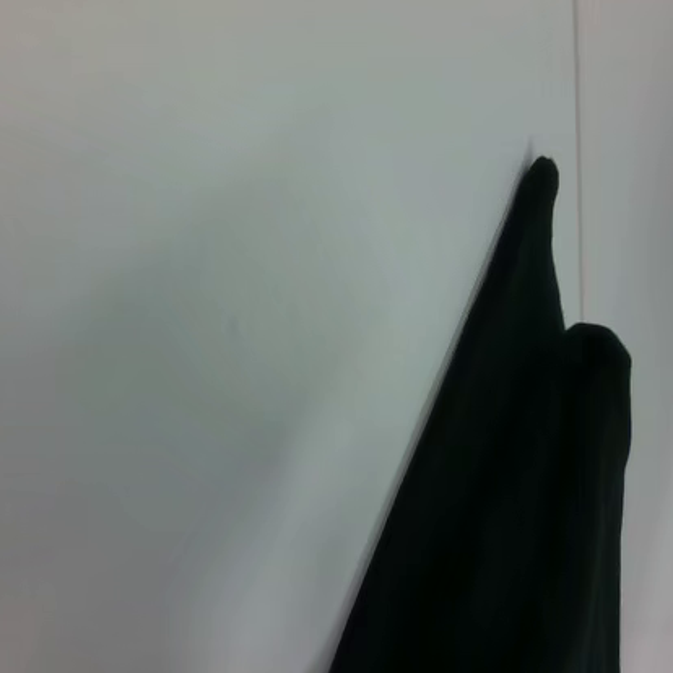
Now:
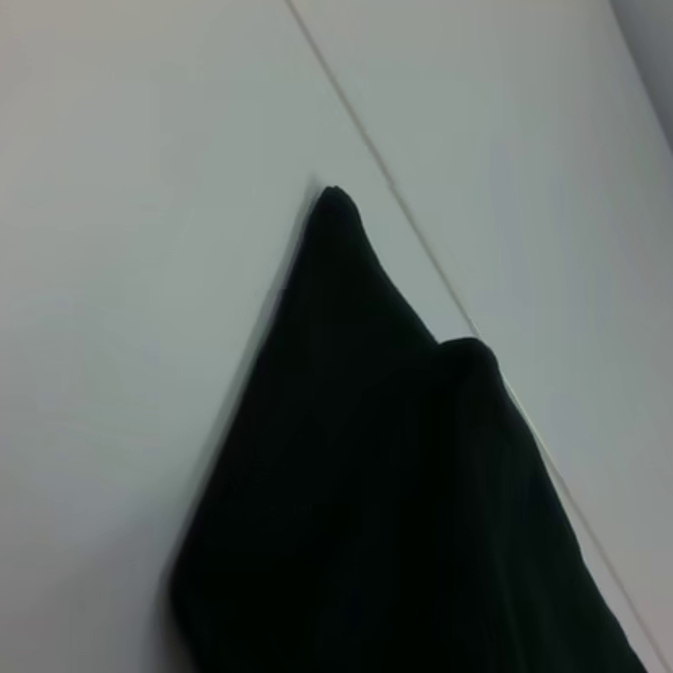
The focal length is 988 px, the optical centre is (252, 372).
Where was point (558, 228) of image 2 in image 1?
[641, 181]
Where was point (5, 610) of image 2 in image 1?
[311, 181]
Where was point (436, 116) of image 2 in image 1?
[613, 15]
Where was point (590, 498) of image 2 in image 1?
hidden
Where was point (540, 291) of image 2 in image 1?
[618, 224]
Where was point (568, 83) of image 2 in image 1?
out of view
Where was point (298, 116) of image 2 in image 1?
out of view
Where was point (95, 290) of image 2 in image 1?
out of view
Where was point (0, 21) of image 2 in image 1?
out of view
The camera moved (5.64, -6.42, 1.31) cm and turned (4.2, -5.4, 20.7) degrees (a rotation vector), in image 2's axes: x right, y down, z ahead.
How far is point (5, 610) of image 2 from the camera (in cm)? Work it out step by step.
In image 1: (311, 181)
Lens distortion: small
With the camera's turn undone = (311, 181) rotated by (-4.2, 5.4, -20.7) degrees = (344, 228)
Shift in y = 228 − 610 = -382 px
Pixels from centre = 228 − 372 = -144 px
Depth = (focal length × move down − pixels from centre × move ahead) ÷ shift = (988 × (-6.42) − (-144) × 1.31) ÷ (-382) = (-6342.96 − (-188.64)) ÷ (-382) = -6154.32 ÷ (-382) = 16.1 cm
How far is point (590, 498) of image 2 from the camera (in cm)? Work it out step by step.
In image 1: hidden, so can't triangulate
Depth ≈ 42.2 cm
